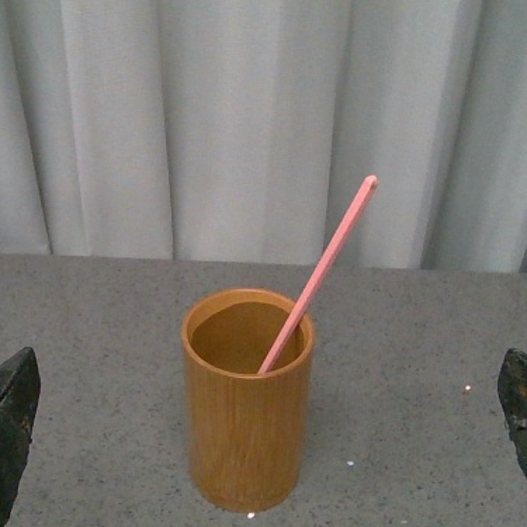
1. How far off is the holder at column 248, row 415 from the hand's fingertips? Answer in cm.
24.0 cm
